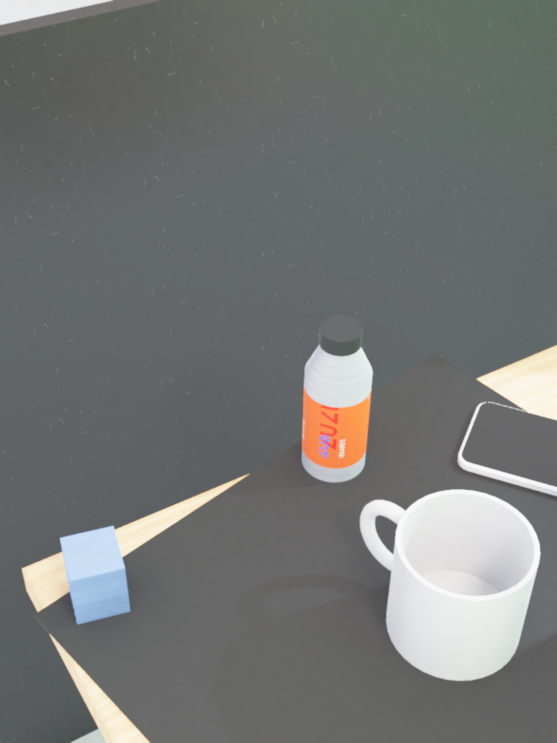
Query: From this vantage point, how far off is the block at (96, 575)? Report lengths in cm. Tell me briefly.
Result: The block at (96, 575) is at a depth of 72.4 cm.
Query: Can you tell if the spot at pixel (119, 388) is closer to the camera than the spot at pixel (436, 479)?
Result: No.
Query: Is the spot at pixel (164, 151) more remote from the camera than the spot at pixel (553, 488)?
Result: Yes.
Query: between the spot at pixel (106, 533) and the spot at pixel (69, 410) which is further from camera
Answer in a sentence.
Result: Of the pair the spot at pixel (106, 533) and the spot at pixel (69, 410), the one farther out is the spot at pixel (69, 410).
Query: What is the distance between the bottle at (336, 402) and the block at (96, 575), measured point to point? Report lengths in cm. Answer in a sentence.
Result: The actual distance between the bottle at (336, 402) and the block at (96, 575) is close to 20.6 cm.
